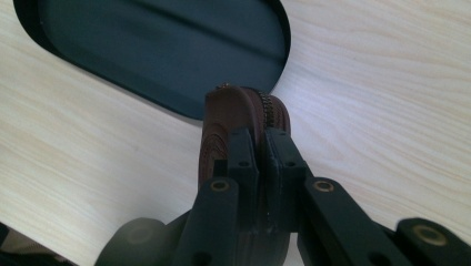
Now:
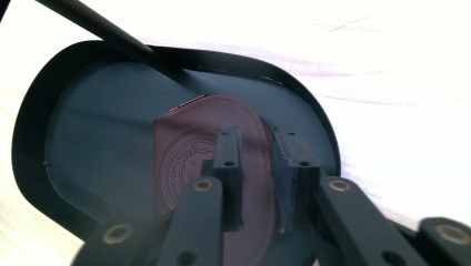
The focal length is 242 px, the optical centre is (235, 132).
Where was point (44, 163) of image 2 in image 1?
[41, 23]
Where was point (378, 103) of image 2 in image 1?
[315, 24]
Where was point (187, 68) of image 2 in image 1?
out of view
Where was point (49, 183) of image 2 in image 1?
[49, 42]
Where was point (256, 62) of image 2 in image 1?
out of view
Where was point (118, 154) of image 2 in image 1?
[125, 27]
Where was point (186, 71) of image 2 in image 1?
out of view
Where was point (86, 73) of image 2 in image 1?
out of view
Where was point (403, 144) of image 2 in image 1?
[321, 50]
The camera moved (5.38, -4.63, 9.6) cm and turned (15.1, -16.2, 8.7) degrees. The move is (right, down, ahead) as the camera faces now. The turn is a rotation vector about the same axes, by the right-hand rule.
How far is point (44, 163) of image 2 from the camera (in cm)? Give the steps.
Same point in image 1: (41, 23)
Lens distortion: small
Corrected for the turn = (41, 23) rotated by (-15.1, 16.2, -8.7) degrees = (135, 123)
Disparity in x = 135 − 44 = 91 px
Pixels from centre = 135 − 235 = -100 px
Depth = (focal length × move right − pixels from centre × move ahead) / disparity = (242 × 5.38 − (-100) × 9.6) / 91 = (1301.96 − (-960)) / 91 = 2261.96 / 91 = 24.9 cm
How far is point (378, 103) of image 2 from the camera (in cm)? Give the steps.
Same point in image 1: (315, 24)
Lens distortion: small
Corrected for the turn = (315, 24) rotated by (-15.1, 16.2, -8.7) degrees = (375, 69)
Disparity in y = 69 − 103 = -34 px
Pixels from centre = 69 − 132 = -63 px
Depth = (focal length × move down − pixels from centre × move ahead) / disparity = (242 × (-4.63) − (-63) × 9.6) / (-34) = (-1120.46 − (-604.8)) / (-34) = -515.66 / (-34) = 15.2 cm
